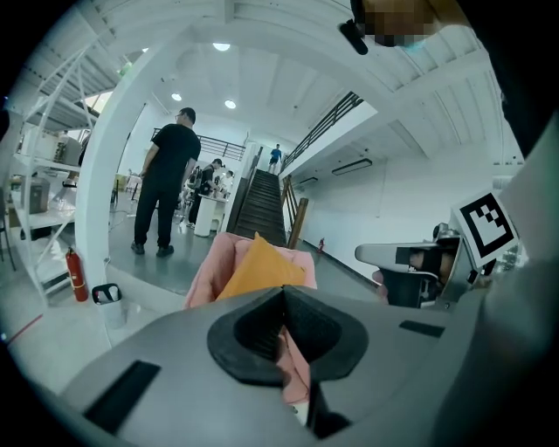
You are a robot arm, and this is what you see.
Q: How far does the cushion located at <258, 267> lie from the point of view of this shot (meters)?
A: 0.60 m
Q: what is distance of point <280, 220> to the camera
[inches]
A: 148 in
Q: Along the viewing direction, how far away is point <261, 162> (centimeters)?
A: 601 cm
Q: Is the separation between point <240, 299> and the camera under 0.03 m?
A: no
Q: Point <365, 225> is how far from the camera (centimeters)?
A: 261 cm
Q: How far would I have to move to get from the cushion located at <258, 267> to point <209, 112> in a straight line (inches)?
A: 296 in
